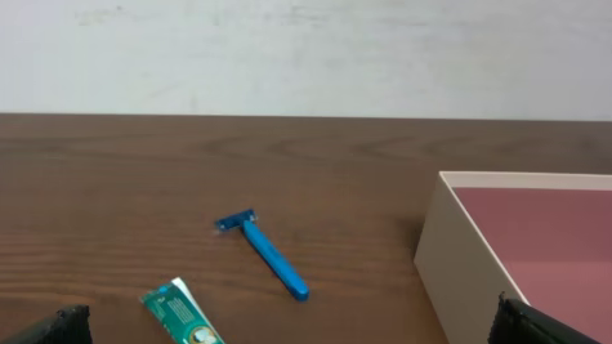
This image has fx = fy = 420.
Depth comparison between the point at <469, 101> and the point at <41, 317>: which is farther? point at <469, 101>
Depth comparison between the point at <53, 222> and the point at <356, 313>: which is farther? point at <53, 222>
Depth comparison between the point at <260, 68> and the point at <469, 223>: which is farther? point at <260, 68>
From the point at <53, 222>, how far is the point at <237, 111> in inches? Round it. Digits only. 12
